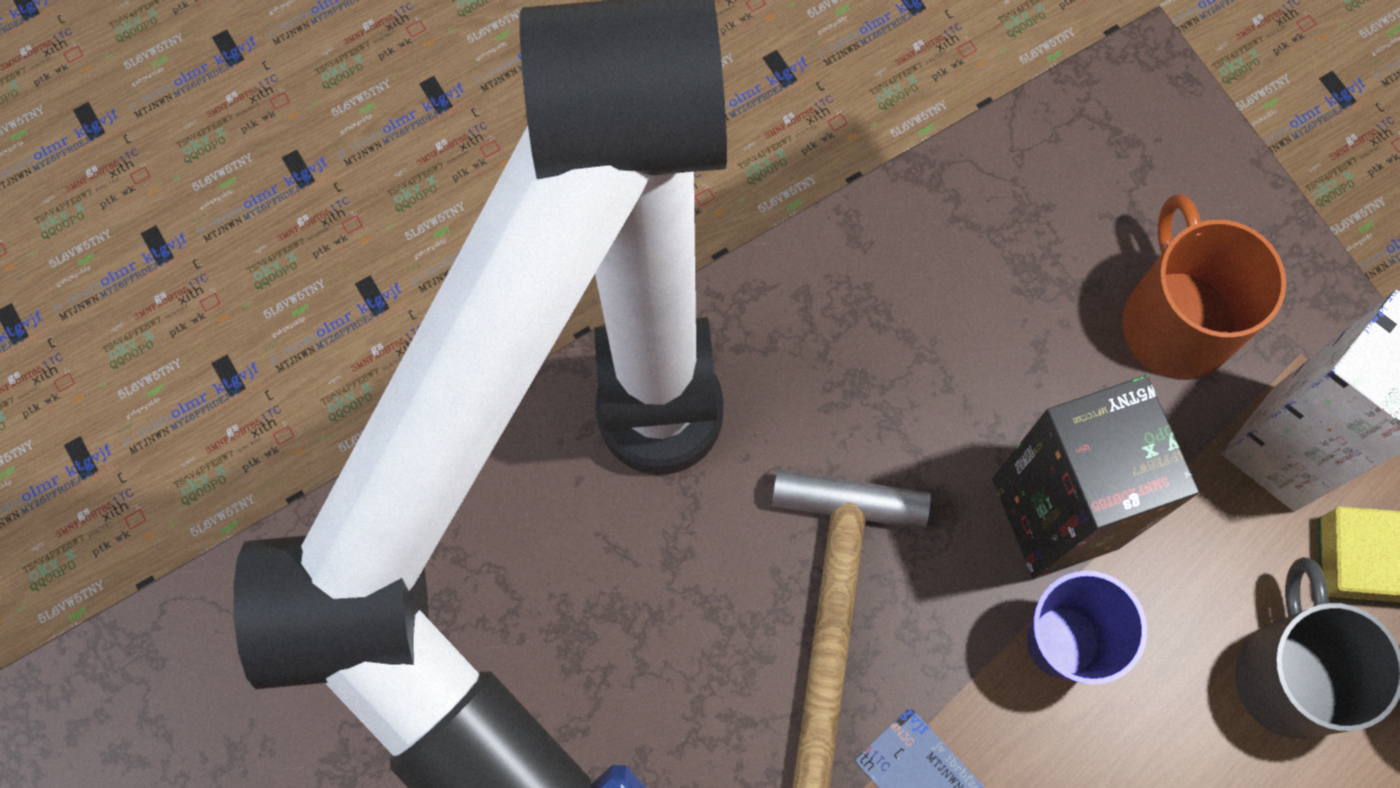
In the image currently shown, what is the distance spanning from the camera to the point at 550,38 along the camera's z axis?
60.7 cm

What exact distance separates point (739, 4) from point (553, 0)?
0.793 ft

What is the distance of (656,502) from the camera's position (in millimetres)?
1151

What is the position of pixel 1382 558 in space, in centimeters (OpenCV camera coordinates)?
(47.1, 11.4, 109.9)

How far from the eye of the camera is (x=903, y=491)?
1.13m

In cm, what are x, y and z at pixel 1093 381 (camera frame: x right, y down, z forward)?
(29.0, -0.9, 117.4)

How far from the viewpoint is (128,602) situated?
1.13 meters

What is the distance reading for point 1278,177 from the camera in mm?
1217

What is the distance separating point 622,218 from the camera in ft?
2.13

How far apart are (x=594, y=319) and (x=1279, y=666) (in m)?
1.08

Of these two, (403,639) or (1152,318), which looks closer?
(403,639)

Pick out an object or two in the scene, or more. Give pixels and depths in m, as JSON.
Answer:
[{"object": "box", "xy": [1328, 414], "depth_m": 0.997}, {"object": "hammer", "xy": [837, 596], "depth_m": 1.106}]

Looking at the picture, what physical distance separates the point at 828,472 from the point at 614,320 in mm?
328

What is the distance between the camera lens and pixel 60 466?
6.242ft

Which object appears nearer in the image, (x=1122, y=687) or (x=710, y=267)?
(x=1122, y=687)

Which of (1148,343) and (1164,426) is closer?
(1164,426)

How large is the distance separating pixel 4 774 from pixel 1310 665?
911 millimetres

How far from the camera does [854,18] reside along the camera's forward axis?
2059 millimetres
